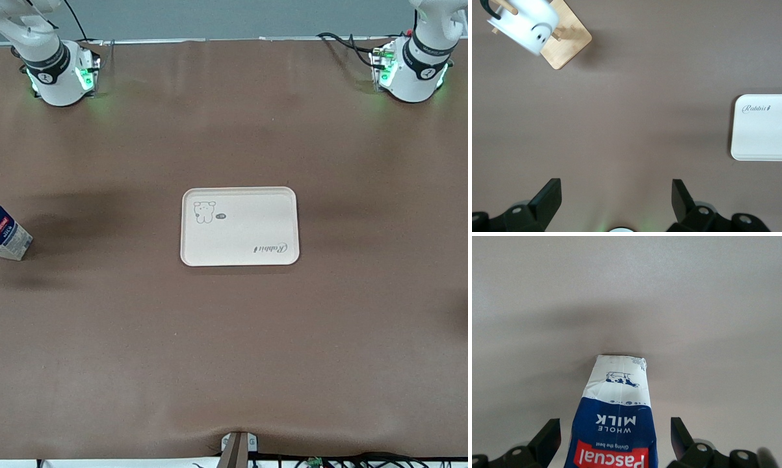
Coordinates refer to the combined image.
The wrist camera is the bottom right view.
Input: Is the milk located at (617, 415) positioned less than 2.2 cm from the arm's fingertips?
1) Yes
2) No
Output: 1)
